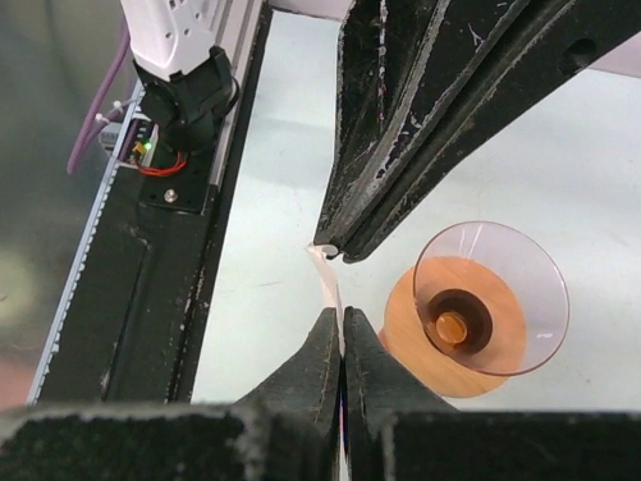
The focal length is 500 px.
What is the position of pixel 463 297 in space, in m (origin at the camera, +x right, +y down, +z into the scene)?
(0.121, 0.048, 0.417)

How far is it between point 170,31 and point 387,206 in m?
0.382

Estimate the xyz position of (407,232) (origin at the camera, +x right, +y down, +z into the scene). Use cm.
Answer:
(10.5, -1.0, 59.8)

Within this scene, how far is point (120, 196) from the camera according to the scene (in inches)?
22.88

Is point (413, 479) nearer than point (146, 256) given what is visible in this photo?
Yes

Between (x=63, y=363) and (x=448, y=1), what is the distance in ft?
1.653

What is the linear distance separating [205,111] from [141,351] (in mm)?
255

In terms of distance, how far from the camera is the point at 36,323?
51.3 cm

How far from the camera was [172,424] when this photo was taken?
0.112 feet

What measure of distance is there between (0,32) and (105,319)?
0.430 metres

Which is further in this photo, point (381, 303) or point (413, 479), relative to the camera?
point (381, 303)

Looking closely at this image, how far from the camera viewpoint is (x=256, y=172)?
61.7 cm

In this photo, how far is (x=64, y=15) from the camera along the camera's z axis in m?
0.699

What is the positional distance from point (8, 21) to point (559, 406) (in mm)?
831

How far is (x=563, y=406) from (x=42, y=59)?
2.475ft

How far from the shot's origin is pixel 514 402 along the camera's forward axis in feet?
1.696

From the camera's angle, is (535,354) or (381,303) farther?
(381,303)

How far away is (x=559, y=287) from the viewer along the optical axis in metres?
0.346

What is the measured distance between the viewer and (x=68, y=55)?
669 millimetres

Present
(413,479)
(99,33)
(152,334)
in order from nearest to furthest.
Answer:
(413,479), (152,334), (99,33)

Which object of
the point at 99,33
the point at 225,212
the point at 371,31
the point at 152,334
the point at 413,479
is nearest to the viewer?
the point at 413,479

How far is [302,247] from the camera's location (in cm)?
57.6

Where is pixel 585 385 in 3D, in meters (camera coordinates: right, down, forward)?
(0.294, 0.161, 0.531)
